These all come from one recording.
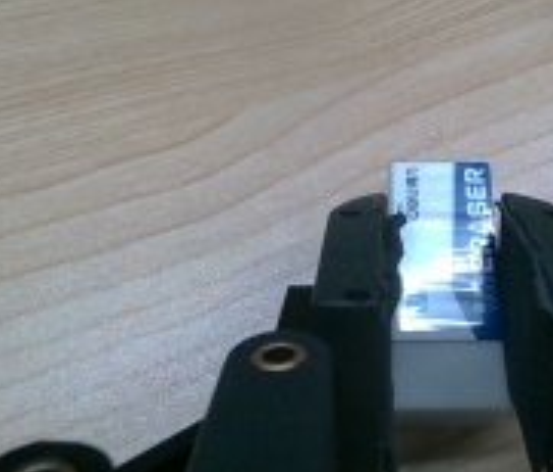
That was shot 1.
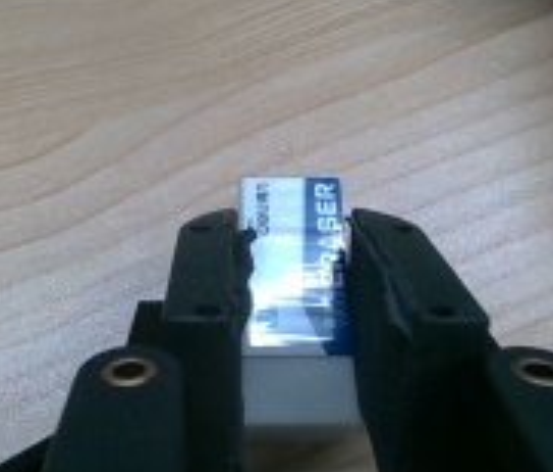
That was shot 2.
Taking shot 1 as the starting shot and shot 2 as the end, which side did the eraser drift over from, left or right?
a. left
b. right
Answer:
b
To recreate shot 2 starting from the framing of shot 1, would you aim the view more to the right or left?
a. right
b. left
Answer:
a
